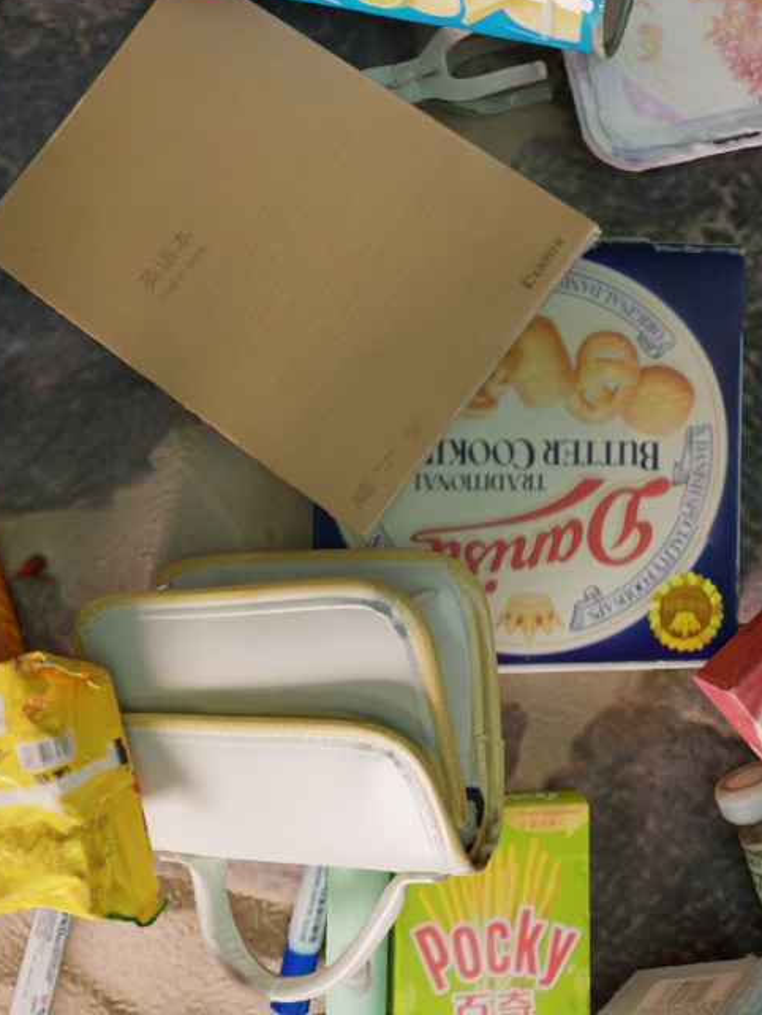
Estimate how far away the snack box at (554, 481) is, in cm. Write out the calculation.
Edges: (601, 240), (598, 668)
Physical size ≈ 18.1 cm
Apparent size = √((601 − 598)² + (668 − 240)²) = 428 px
Focal length ≈ 1450 px
Distance from the camera = focal length × physical size / apparent size = 1450 × 18.1 / 428 = 61.3 cm
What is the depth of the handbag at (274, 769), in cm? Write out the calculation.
Edges: (283, 552), (283, 1002)
Physical size ≈ 17.3 cm
Apparent size = 1002 − 552 = 450 px
Distance from the camera = focal length × physical size / apparent size = 1450 × 17.3 / 450 = 55.7 cm
